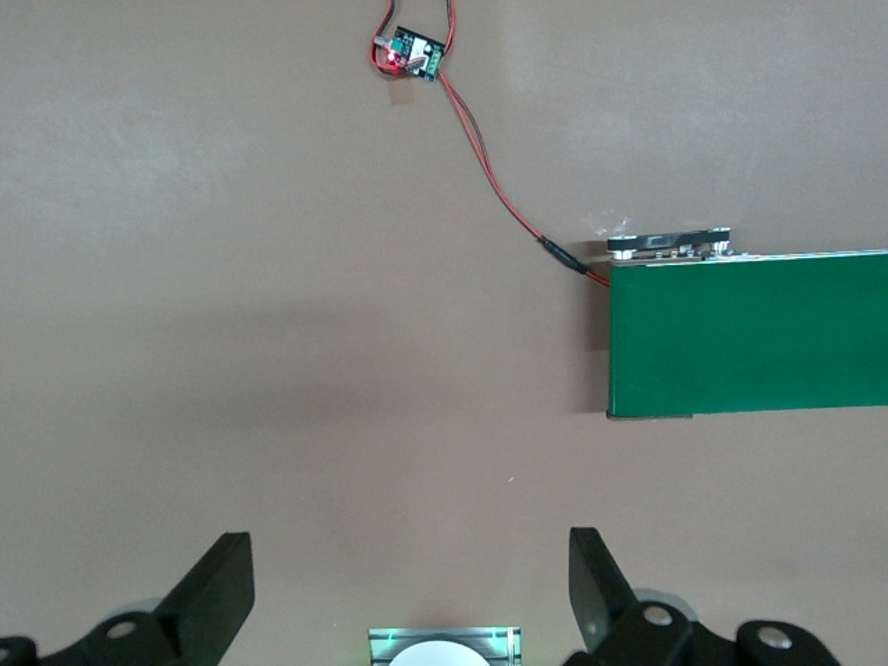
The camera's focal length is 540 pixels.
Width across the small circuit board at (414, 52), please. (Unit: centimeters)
3.5 cm
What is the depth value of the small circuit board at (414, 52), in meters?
0.505 m
